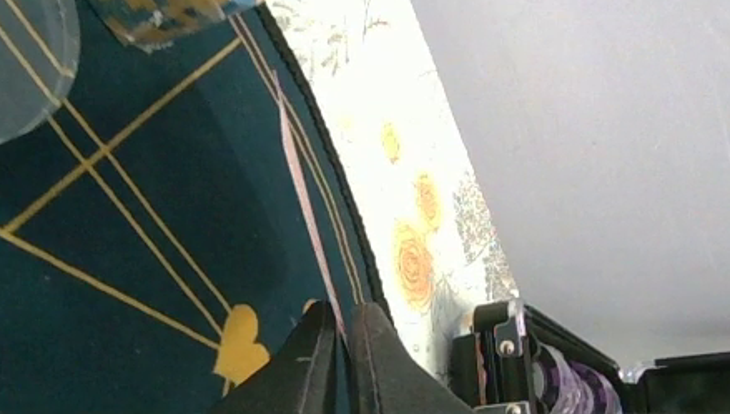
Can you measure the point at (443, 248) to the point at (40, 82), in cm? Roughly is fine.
About 23 cm.

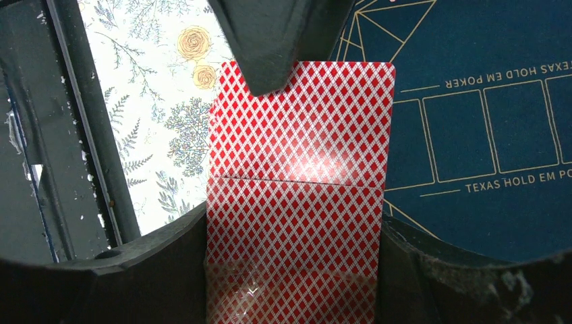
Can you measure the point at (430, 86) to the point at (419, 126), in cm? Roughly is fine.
About 4 cm.

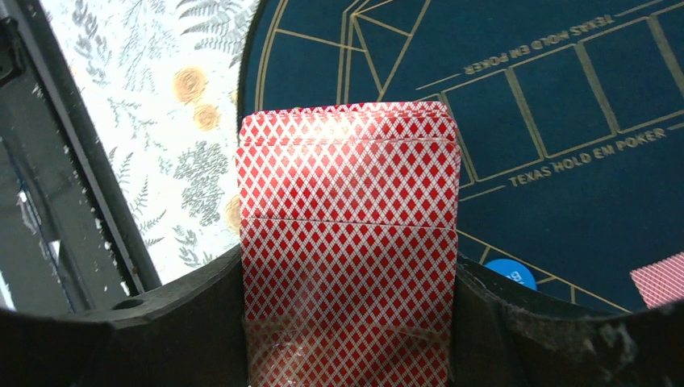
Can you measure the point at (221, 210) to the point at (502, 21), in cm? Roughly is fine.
About 32 cm.

